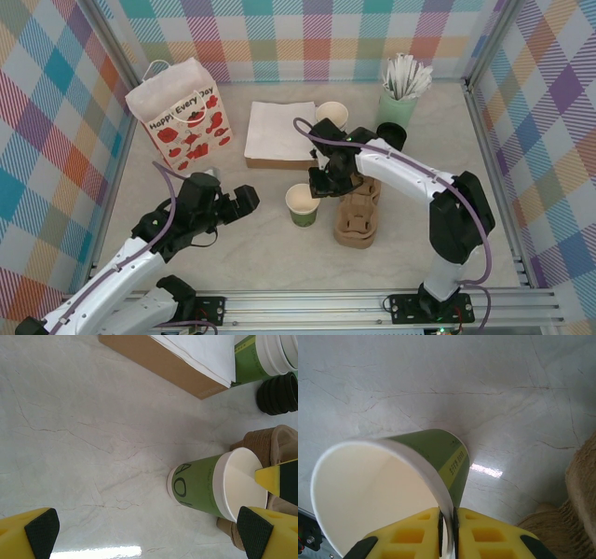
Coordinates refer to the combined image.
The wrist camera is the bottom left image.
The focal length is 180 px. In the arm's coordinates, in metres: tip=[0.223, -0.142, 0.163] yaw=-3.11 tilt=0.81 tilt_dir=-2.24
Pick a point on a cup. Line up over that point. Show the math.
Cup: at (204, 486)
Where the gripper would land: (77, 492)
Error right in the image ~ 0.119 m
Error up in the image ~ 0.004 m
Image right, in the arm's axes = (cos(yaw), sin(yaw)) = (cos(-3.11), sin(-3.11)) = (-1.000, -0.032)
Image up, in the arm's axes = (-sin(yaw), cos(yaw)) = (0.032, -1.000)
Move = error right * image right + error up * image up = 0.119 * (-1.000, -0.032) + 0.004 * (0.032, -1.000) = (-0.119, -0.008) m
New position = tip + move = (0.223, -0.142) + (-0.119, -0.008) = (0.104, -0.150) m
Distance to move = sqrt((-0.119)**2 + (-0.008)**2) = 0.119 m
Lined up already (within 0.02 m)? 0.119 >= 0.02, so no
